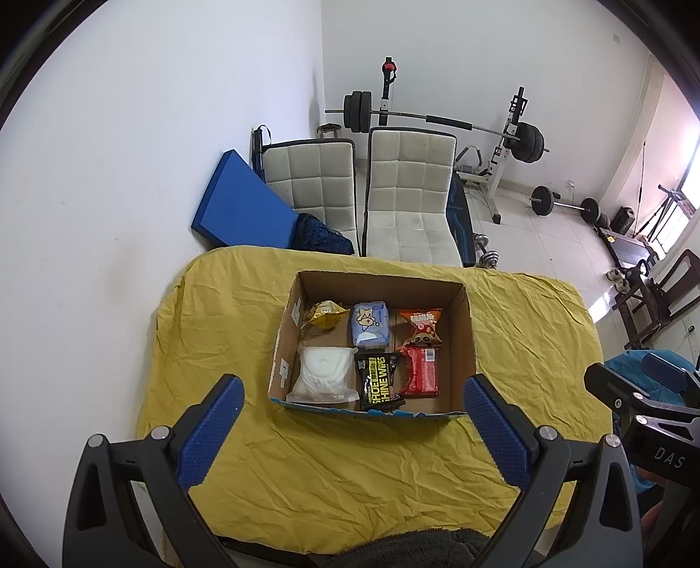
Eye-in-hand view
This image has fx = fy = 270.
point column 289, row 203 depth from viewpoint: 107.4 cm.
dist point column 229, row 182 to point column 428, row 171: 85.4 cm.
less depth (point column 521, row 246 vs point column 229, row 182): Point column 229, row 182.
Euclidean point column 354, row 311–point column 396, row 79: 194.2 cm.
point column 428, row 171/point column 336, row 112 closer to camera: Point column 428, row 171.
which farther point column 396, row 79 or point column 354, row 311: Point column 396, row 79.
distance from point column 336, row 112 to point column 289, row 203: 101.9 cm.
